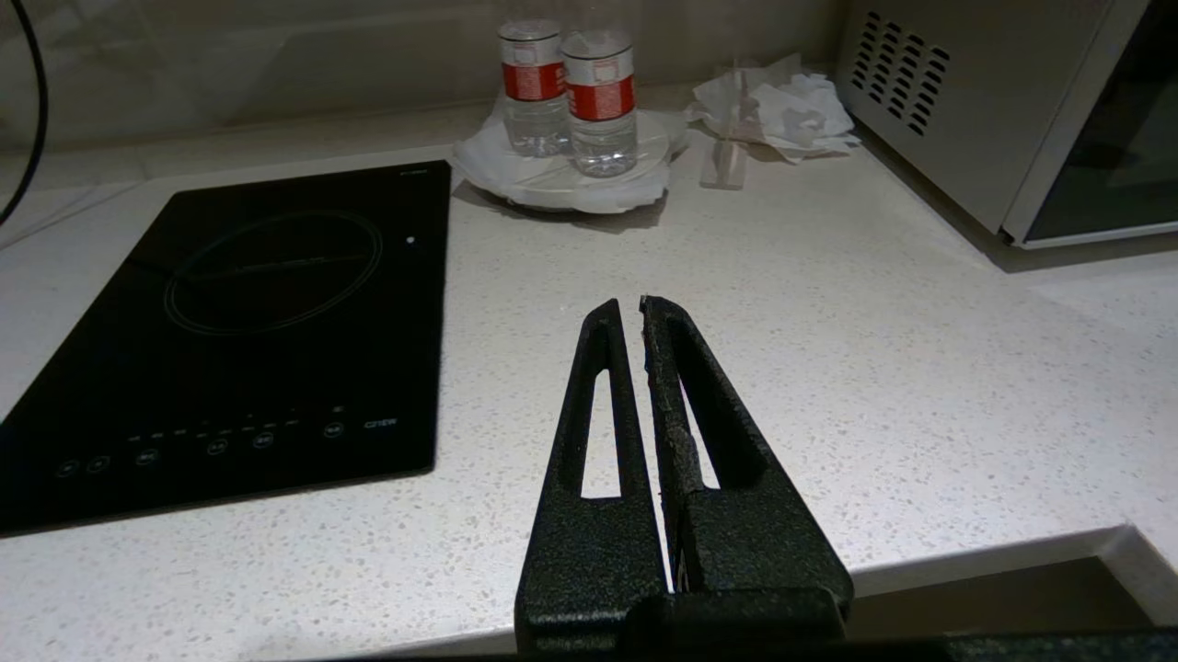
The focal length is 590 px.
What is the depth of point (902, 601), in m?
0.333
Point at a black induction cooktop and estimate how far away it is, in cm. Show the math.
Position in the image: (235, 382)
Opposite edges: (43, 370), (441, 311)
Span in the image = √((441 − 43)² + (370 − 311)²) = 402 px
Actual span ≈ 31.0 cm
Distance from the camera = focal length × actual span / span in the image = 590 × 31.0 / 402 = 45.5 cm
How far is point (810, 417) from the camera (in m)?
0.397
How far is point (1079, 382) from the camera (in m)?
0.409
